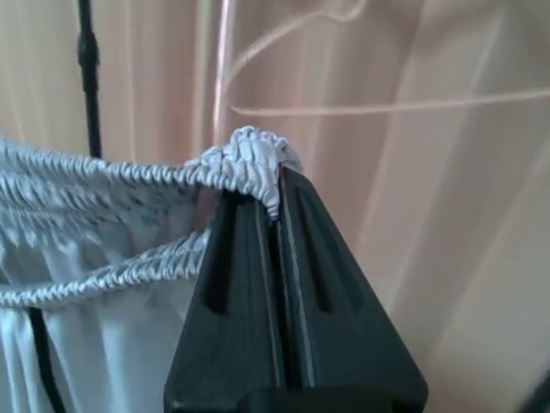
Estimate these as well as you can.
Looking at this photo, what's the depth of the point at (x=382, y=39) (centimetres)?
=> I'd estimate 55.8 centimetres.
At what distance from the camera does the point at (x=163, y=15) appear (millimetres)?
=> Close to 650 millimetres.
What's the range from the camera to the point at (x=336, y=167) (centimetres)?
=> 68.9 centimetres or so.
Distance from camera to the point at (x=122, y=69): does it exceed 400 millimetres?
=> yes
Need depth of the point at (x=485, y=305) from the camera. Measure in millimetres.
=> Looks like 709 millimetres.
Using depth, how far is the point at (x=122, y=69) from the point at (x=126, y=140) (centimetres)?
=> Around 16.4 centimetres, point to point.
